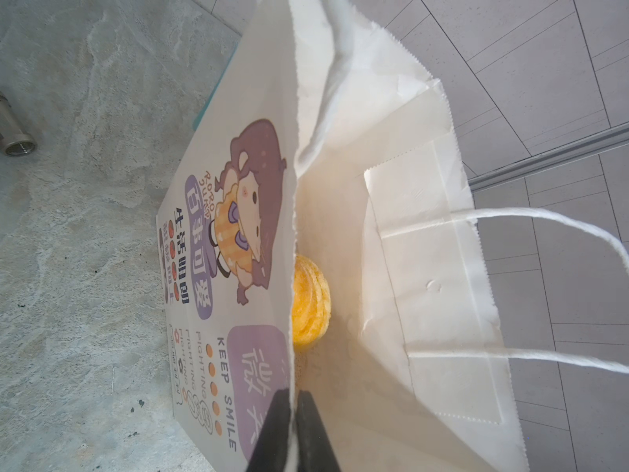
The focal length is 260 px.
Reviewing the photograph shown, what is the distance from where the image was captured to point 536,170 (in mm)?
797

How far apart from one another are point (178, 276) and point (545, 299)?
34.27 inches

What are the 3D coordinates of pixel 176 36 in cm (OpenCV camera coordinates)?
(-18.8, -25.2, 34.9)

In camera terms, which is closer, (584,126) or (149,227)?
(149,227)

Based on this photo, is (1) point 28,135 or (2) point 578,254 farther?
(2) point 578,254

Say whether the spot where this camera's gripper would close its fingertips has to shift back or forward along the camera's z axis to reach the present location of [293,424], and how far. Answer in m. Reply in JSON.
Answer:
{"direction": "back", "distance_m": 0.018}

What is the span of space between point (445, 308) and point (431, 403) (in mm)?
62

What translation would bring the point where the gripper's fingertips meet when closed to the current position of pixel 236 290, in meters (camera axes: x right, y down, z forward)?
(-0.031, -0.029, 0.037)

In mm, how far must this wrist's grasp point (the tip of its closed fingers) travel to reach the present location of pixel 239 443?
64

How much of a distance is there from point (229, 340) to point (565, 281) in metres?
0.874

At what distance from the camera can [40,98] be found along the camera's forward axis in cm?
23.7

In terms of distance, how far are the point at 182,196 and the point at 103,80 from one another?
20.1 cm

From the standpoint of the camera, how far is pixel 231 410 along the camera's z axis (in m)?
0.135

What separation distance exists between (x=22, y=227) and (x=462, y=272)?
14.20 inches

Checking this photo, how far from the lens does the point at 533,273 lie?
0.753 meters

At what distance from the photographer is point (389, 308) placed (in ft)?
0.718

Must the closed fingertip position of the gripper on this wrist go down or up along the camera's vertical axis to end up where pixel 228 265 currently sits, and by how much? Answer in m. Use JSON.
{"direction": "up", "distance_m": 0.040}

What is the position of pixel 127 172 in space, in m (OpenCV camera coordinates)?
(-0.208, -0.066, 0.276)

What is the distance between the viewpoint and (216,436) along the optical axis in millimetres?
154

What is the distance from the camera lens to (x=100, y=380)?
0.226 meters

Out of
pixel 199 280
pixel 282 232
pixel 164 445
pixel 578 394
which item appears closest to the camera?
pixel 282 232

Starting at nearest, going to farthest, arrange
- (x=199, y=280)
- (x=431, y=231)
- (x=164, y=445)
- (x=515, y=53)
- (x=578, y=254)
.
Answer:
(x=199, y=280), (x=431, y=231), (x=164, y=445), (x=515, y=53), (x=578, y=254)

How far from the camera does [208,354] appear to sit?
16.4 cm

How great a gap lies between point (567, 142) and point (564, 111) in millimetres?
117

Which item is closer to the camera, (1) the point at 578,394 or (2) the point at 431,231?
(2) the point at 431,231

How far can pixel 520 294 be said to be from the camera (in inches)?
29.90

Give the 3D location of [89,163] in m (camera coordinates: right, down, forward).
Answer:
(-0.233, -0.070, 0.254)
